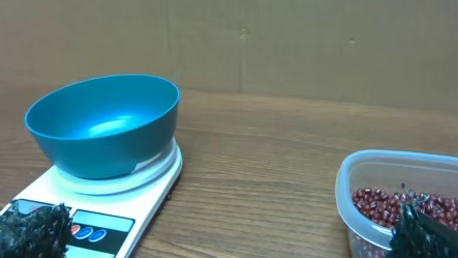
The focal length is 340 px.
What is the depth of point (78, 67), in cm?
74.9
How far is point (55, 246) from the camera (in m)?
0.087
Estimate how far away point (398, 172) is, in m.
0.323
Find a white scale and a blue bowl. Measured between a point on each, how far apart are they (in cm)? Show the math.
White scale: pixel (116, 203), depth ≈ 34.4 cm
Blue bowl: pixel (99, 123), depth ≈ 45.0 cm
Gap across the image ≈ 9.6 cm
Depth gap = 45.0 − 34.4 = 10.6 cm
Straight-line distance = √(gap across the image² + depth gap²) = √(9.6² + 10.6²) = 14.3 cm
